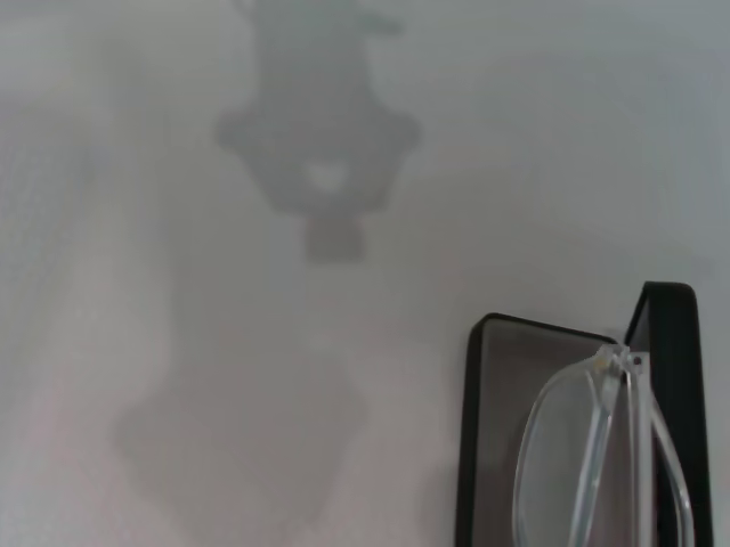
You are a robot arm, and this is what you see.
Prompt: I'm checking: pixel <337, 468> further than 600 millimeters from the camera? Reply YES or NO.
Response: NO

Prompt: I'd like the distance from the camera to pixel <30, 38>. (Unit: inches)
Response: Around 11.8 inches

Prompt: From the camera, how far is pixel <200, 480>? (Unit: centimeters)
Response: Around 25.1 centimeters

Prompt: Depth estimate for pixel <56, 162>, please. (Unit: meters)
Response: Around 0.282 meters

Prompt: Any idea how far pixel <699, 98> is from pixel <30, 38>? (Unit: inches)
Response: Around 13.8 inches

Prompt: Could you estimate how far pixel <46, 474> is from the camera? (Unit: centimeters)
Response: Around 23.9 centimeters

